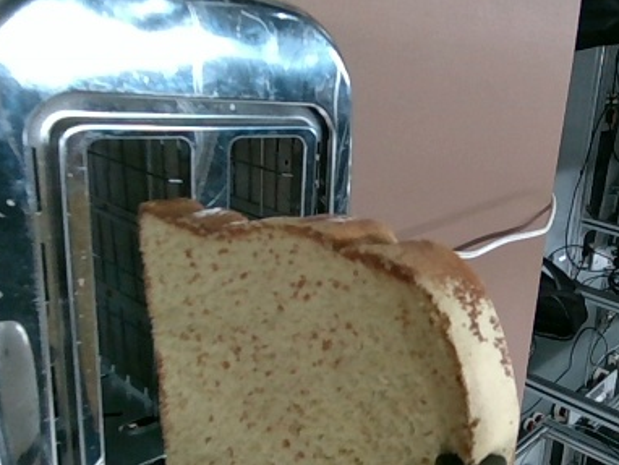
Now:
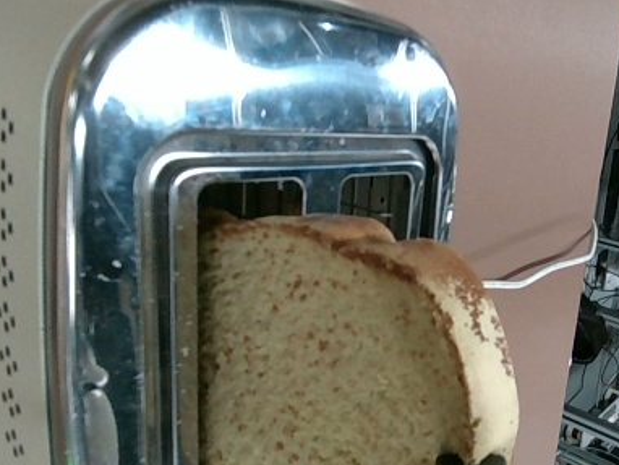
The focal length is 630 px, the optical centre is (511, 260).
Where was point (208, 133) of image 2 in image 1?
[94, 95]
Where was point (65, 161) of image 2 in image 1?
out of view
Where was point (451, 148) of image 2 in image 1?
[344, 116]
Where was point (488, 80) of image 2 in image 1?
[436, 58]
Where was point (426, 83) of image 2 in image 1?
[315, 57]
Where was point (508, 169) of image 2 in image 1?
[459, 144]
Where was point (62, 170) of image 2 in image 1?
out of view
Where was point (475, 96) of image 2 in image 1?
[422, 73]
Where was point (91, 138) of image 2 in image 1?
out of view
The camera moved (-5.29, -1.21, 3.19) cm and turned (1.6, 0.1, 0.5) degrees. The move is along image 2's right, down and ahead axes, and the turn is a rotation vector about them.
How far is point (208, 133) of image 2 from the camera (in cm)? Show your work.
In image 1: (94, 95)
Lens distortion: small
Corrected for the turn = (94, 95) rotated by (-1.6, -0.1, -0.5) degrees = (94, 117)
Shift in x = 94 - 208 = -114 px
Pixels from centre = 94 - 511 = -417 px
Depth = (focal length * move right - pixels from centre * move ahead) / shift = (630 * (-5.29) - (-417) * 3.19) / (-114) = (-3332.7 - (-1330.23)) / (-114) = -2002.47 / (-114) = 17.6 cm
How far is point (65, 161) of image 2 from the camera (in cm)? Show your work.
In image 1: out of view, so can't triangulate
Estimated depth ≈ 14.7 cm
